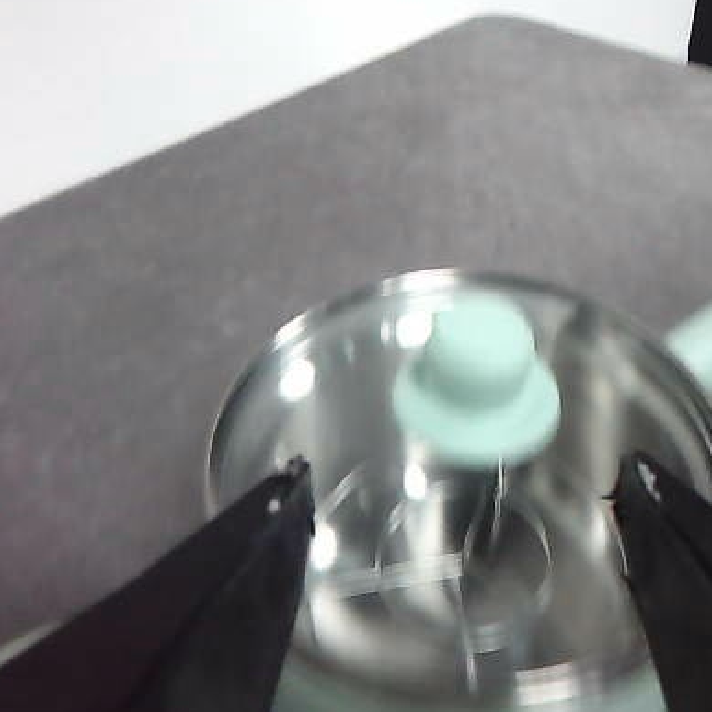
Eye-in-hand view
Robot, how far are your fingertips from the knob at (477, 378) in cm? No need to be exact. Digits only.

10

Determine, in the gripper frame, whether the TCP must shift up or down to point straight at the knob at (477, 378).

down

